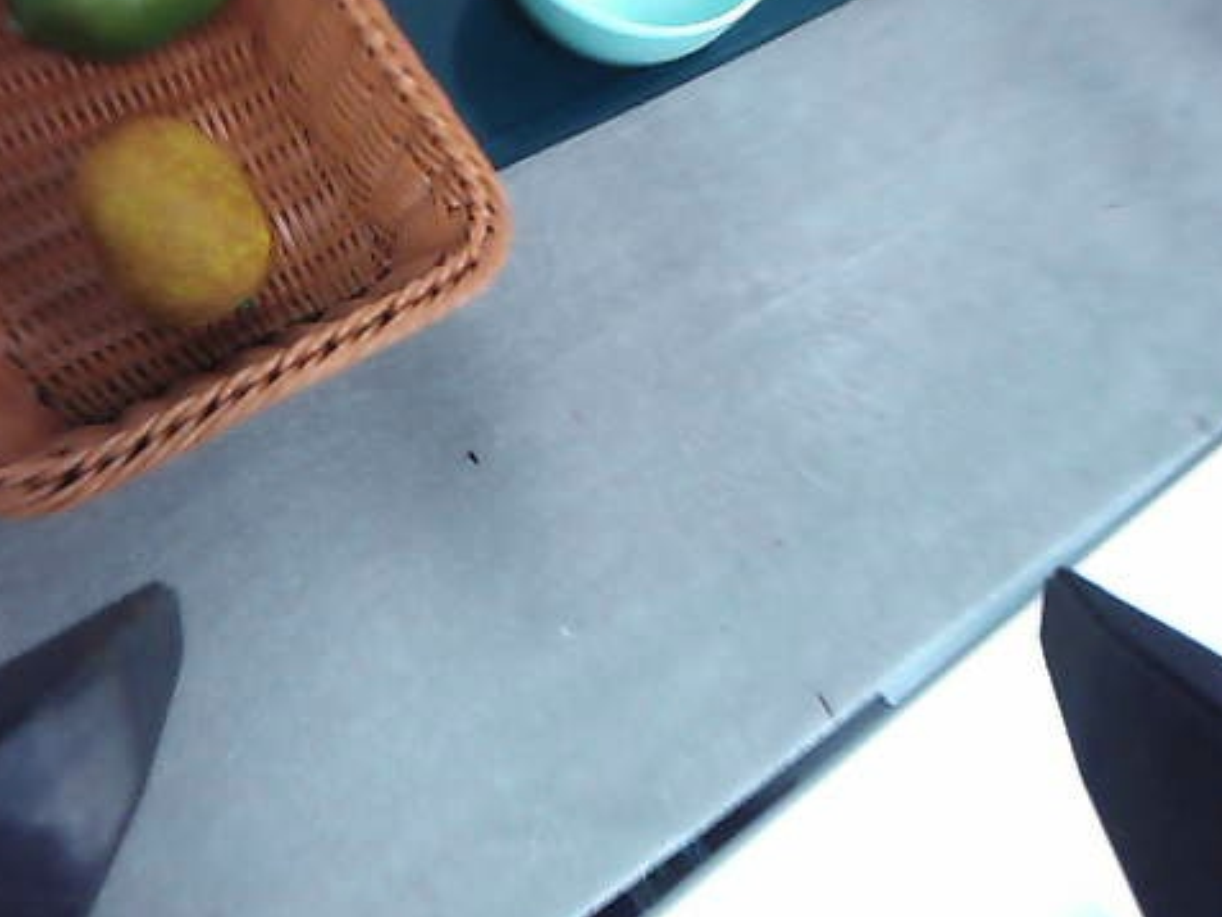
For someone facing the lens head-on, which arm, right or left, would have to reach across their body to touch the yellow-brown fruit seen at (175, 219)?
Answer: left
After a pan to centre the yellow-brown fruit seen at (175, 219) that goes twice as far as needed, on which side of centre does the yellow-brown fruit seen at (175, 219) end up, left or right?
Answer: right
